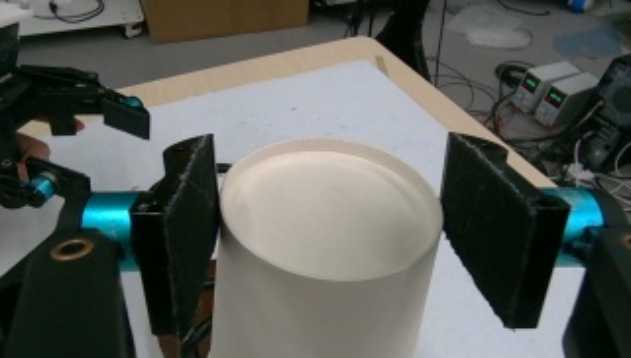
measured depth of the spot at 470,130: 55.8 cm
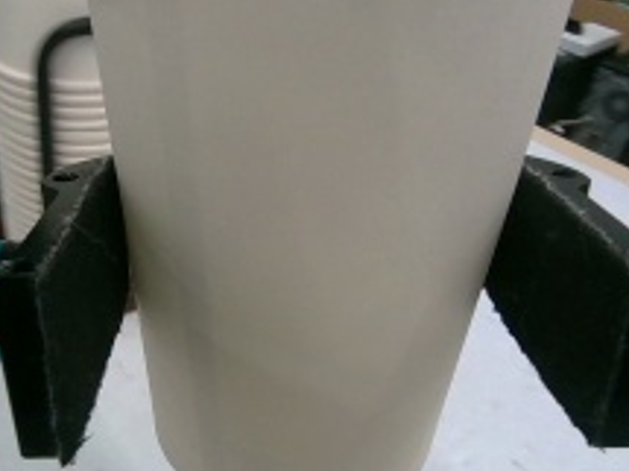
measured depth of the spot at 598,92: 170.8 cm
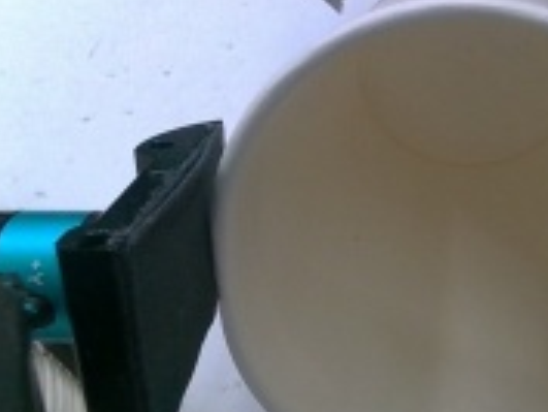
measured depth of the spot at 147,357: 7.8 cm
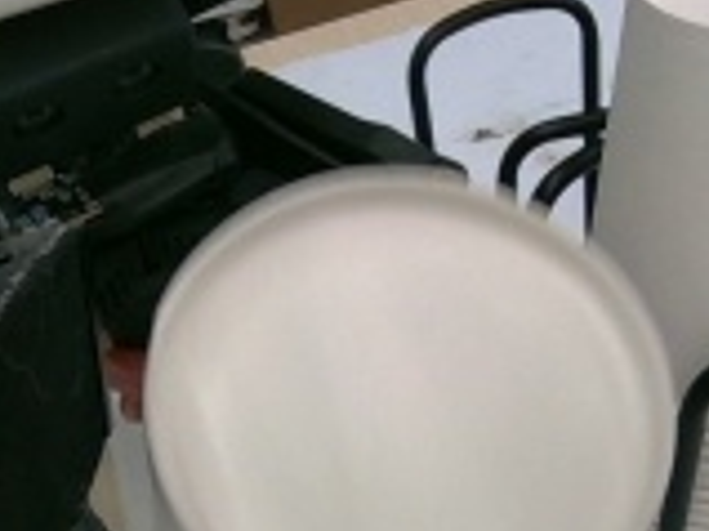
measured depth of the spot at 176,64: 19.0 cm
